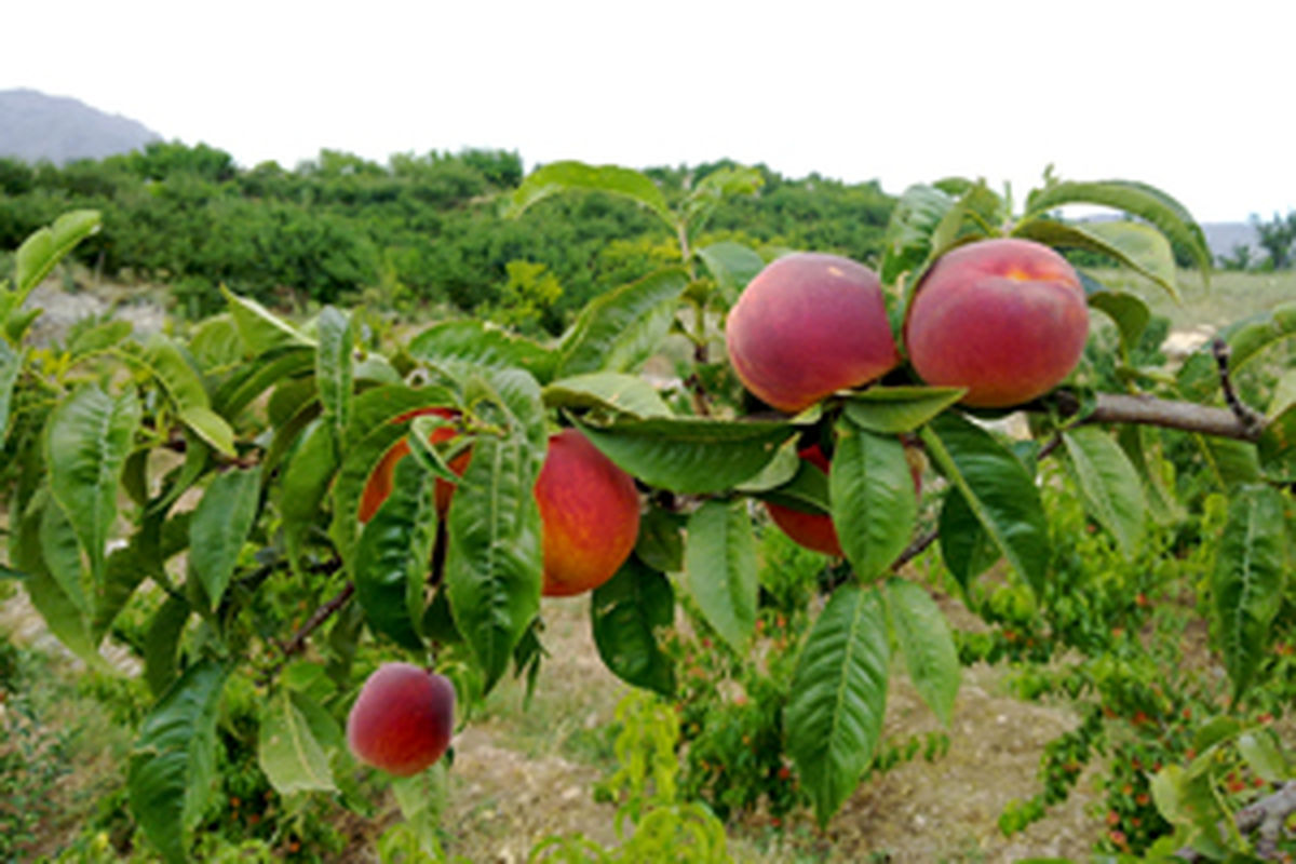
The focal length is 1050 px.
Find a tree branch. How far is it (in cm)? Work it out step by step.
Position in the image: (1162, 415)
Endpoints: (1058, 402), (1264, 428)
Apparent span = √((1264 - 1058)² + (428 - 402)²) = 208 px
Physical span ≈ 8.7 cm
Depth = focal length · physical span / apparent span = 1050 · 8.7 / 208 = 43.9 cm
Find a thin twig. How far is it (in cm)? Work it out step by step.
Position in the image: (1231, 394)
Endpoints: (1213, 341), (1256, 436)
Apparent span = √((1256 - 1213)² + (436 - 341)²) = 104 px
Physical span ≈ 4.5 cm
Depth = focal length · physical span / apparent span = 1050 · 4.5 / 104 = 45.4 cm
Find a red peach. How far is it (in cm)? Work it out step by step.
Position in the image: (998, 322)
Endpoints: (905, 343), (1084, 300)
Apparent span = √((1084 - 905)² + (343 - 300)²) = 184 px
Physical span ≈ 7.0 cm
Depth = focal length · physical span / apparent span = 1050 · 7.0 / 184 = 39.9 cm
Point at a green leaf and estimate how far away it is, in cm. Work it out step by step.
Position in the image: (498, 528)
Endpoints: (485, 687), (518, 370)
Apparent span = √((518 - 485)² + (687 - 370)²) = 319 px
Physical span ≈ 10.9 cm
Depth = focal length · physical span / apparent span = 1050 · 10.9 / 319 = 35.9 cm
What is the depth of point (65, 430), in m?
0.431
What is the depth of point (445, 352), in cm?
42.4
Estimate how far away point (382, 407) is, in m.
0.395
